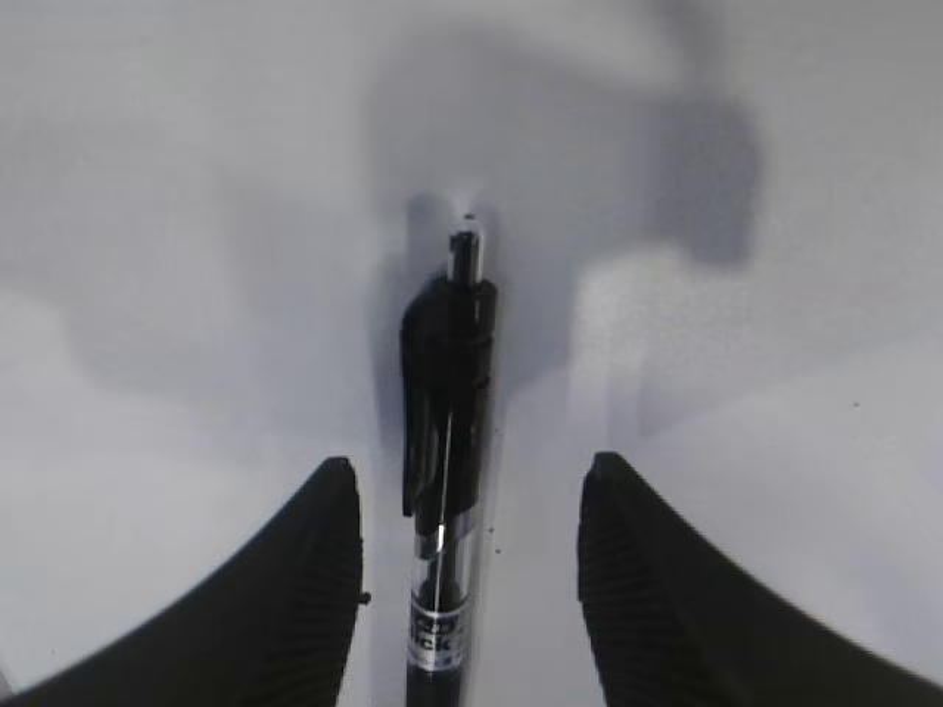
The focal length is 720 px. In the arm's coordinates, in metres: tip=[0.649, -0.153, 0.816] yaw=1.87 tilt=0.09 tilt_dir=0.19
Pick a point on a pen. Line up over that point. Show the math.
Pen: at (445, 444)
Going straight down, the gripper lands at: (466, 449)
Gap right in the image ~ -0.004 m
Gap up in the image ~ 0.001 m
Image right, in the arm's axes = (cos(yaw), sin(yaw)) = (cos(1.87), sin(1.87)) = (-0.295, 0.956)
Image up, in the arm's axes = (-sin(yaw), cos(yaw)) = (-0.956, -0.295)
Move = gap right * image right + gap up * image up = -0.004 * (-0.295, 0.956) + 0.001 * (-0.956, -0.295) = (0.000, -0.004) m
Goal = tip + move = (0.649, -0.153) + (0.000, -0.004) = (0.649, -0.157) m
Distance to move = sqrt(0.000**2 + (-0.004)**2) = 0.004 m
Lined up before moving (within 0.02 m)? 0.004 < 0.02, so yes
